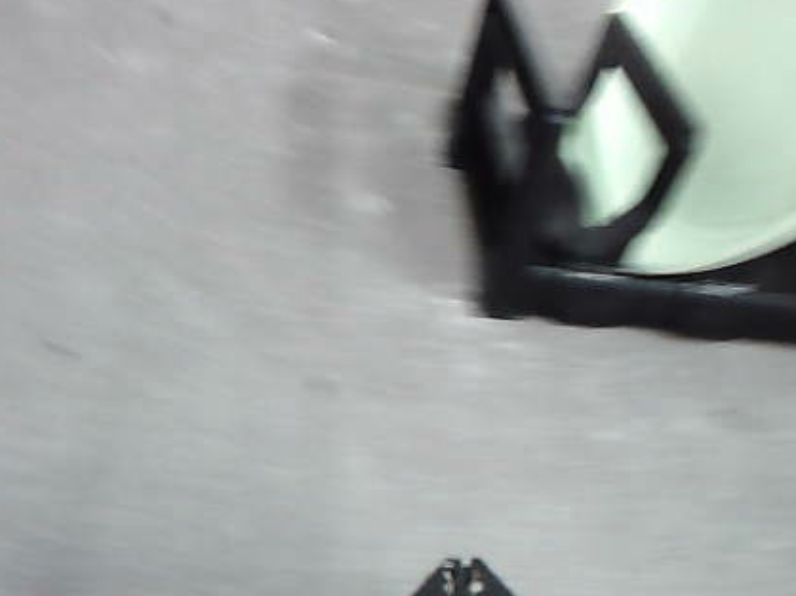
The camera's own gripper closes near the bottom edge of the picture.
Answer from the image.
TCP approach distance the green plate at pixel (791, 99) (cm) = 21.6
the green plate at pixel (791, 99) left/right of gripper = right
